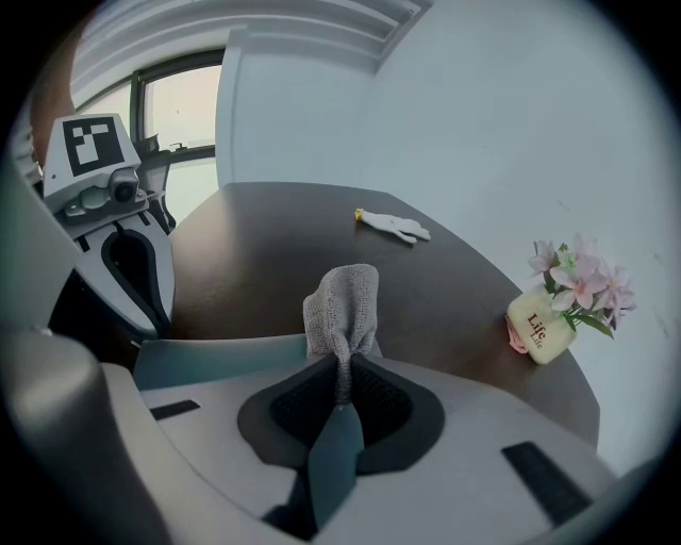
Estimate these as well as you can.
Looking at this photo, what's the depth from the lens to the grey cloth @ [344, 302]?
Roughly 12.2 centimetres.
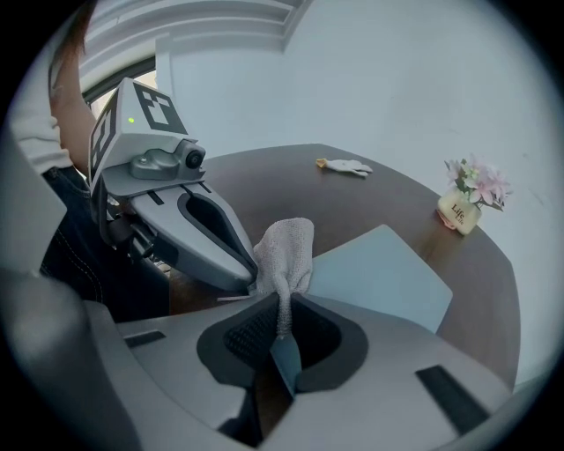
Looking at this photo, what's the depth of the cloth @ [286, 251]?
Roughly 12.3 centimetres.
